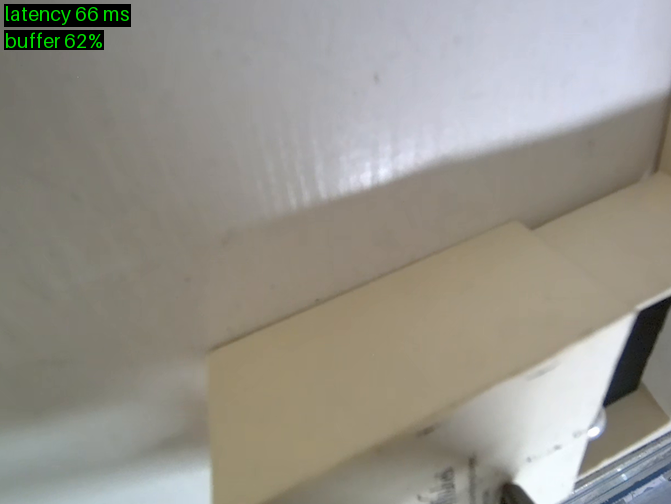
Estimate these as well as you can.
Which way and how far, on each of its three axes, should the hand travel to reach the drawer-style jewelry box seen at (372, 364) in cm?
0.2 cm to the left; 4.6 cm up; 0.8 cm back
